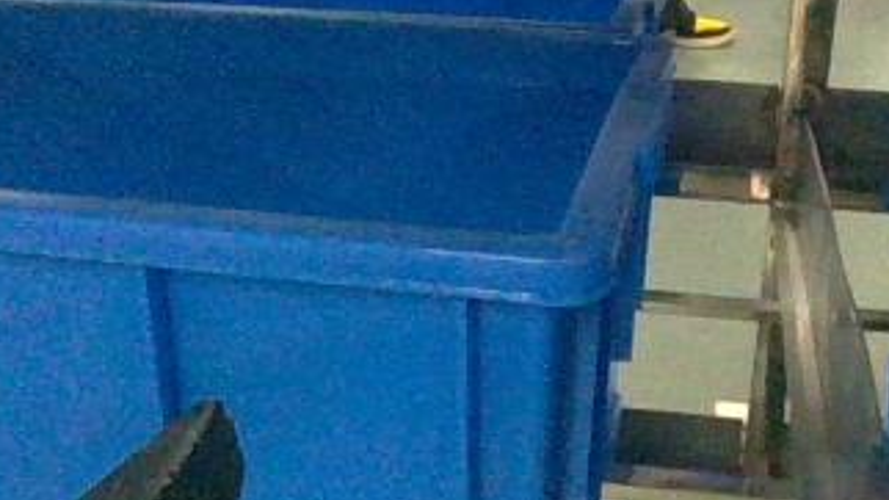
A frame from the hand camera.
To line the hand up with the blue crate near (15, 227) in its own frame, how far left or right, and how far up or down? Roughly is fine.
18 cm to the left, 10 cm down.

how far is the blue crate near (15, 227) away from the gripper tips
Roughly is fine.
29 cm.

